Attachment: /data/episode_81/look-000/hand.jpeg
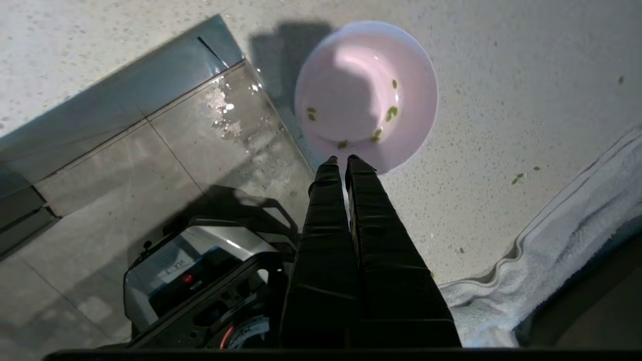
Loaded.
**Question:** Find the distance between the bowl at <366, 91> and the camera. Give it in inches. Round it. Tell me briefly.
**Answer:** Estimated at 12 inches.

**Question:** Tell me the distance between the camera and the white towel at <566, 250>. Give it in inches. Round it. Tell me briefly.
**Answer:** Somewhere near 15 inches.

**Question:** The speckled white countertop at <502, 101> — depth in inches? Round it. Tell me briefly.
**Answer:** Somewhere near 13 inches.

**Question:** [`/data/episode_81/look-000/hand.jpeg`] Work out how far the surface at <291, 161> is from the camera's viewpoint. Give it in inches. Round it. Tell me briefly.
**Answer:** 12 inches from the camera.

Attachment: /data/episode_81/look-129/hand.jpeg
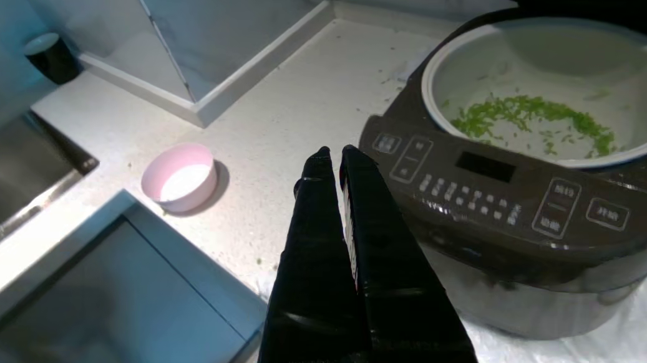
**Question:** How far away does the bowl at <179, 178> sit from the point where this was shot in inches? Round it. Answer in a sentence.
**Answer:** It's 26 inches away.

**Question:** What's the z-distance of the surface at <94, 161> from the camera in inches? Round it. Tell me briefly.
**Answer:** About 30 inches.

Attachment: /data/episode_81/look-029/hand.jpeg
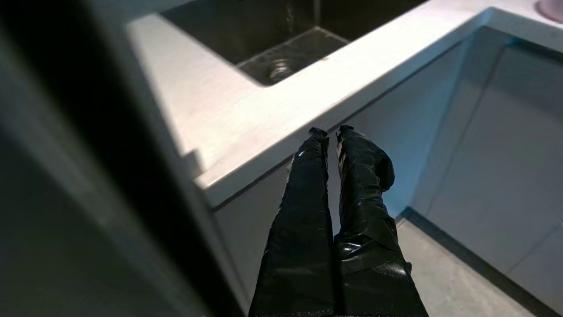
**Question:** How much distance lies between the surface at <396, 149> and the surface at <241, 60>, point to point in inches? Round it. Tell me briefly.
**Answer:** Approximately 19 inches.

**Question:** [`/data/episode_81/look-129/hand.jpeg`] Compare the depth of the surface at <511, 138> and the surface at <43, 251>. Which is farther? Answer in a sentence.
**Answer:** The surface at <43, 251> lies farther out.

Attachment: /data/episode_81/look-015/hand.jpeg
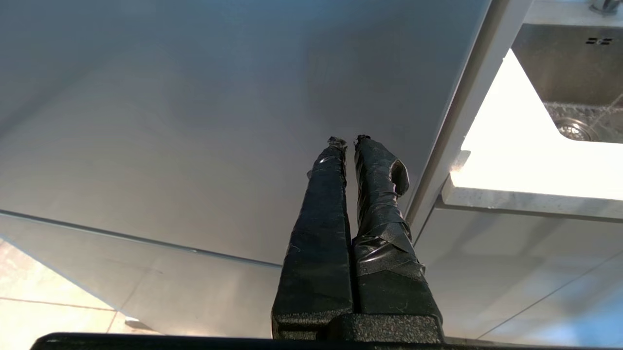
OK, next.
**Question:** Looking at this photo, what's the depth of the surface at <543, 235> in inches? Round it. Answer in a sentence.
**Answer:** The surface at <543, 235> sits about 19 inches away.

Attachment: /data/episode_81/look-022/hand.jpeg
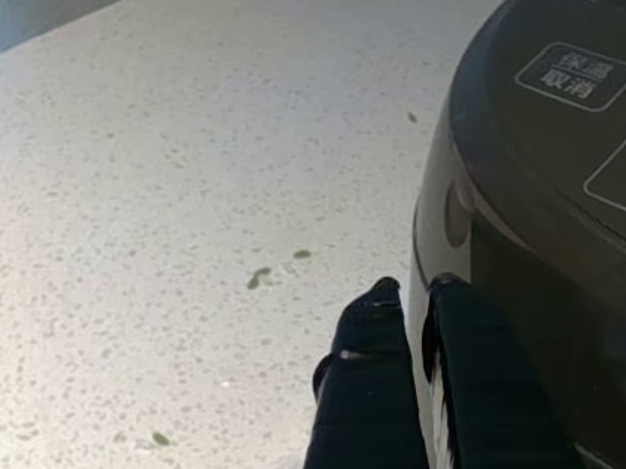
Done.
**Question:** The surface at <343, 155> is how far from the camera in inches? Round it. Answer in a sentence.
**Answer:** I'd estimate 21 inches.

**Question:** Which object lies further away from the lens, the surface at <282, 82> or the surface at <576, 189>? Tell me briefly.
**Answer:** The surface at <282, 82>, by depth.

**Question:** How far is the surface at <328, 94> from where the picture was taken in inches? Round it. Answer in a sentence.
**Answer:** The surface at <328, 94> sits about 23 inches away.

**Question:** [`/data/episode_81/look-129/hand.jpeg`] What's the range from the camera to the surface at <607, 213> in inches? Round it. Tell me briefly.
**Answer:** Roughly 11 inches.

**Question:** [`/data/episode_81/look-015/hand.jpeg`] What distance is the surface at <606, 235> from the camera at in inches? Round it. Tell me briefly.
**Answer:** Maybe 18 inches.

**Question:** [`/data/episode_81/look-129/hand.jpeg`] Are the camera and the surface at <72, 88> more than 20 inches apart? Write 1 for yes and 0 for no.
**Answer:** 1

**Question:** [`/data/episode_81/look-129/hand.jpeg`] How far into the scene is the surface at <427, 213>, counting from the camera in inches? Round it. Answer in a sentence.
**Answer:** That's 12 inches.

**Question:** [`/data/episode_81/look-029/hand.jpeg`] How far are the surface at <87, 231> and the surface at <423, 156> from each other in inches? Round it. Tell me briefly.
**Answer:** Around 38 inches.

